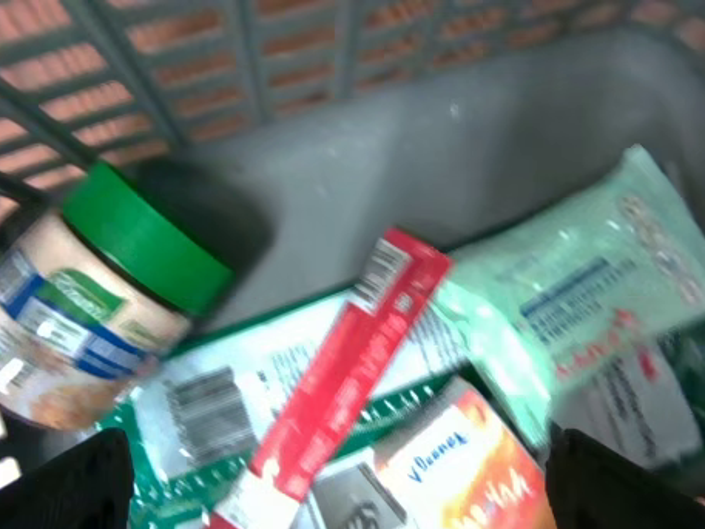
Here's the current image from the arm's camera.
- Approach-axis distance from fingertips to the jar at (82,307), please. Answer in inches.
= 2.7
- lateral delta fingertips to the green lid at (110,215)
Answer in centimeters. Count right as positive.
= -7.4
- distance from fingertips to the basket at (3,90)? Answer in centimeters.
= 13.7
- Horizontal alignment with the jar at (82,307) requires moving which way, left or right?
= left
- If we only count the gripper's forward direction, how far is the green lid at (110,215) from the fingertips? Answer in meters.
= 0.086
